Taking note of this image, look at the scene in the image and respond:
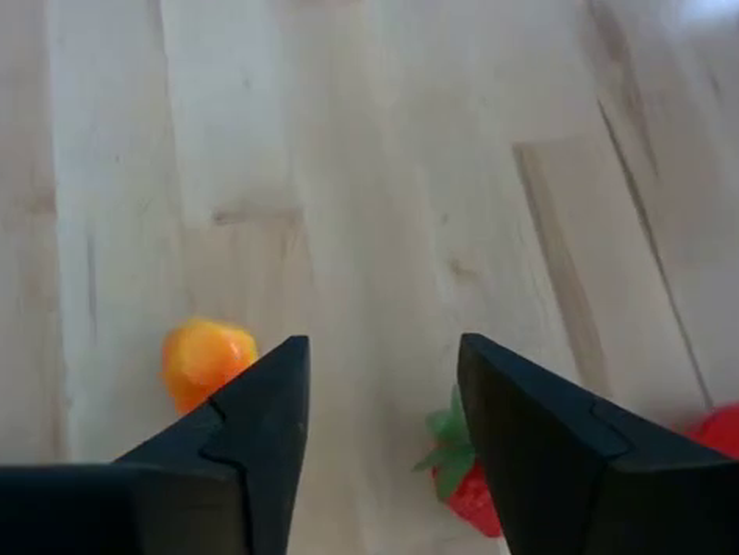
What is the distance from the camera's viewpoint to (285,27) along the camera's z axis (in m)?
0.213

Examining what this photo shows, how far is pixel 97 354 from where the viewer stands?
171 mm

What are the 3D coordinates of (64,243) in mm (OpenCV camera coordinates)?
(-111, -13, 180)

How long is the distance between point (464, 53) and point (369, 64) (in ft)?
0.137

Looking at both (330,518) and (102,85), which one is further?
(102,85)

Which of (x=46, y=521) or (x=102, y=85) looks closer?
(x=46, y=521)

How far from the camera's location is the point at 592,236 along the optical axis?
0.660 ft

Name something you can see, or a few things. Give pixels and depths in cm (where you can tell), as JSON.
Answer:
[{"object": "pear", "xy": [207, 360], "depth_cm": 14.9}, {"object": "strawberry", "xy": [467, 472]}]

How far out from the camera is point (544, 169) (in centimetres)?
20.7

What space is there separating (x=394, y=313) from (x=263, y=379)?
107mm

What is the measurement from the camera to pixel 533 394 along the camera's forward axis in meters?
0.077

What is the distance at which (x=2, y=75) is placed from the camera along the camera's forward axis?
194 mm

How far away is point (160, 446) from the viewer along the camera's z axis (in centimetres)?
6.1

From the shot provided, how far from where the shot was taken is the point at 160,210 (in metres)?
0.187

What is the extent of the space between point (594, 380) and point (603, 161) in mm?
89

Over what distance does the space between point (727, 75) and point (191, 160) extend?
0.762 feet

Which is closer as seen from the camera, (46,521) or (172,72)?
(46,521)

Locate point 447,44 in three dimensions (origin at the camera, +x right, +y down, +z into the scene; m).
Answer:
(0.033, -0.100, 0.218)
